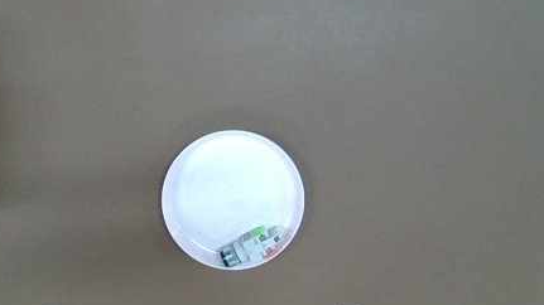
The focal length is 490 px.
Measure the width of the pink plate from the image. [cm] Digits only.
18.3

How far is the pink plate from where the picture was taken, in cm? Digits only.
64.6

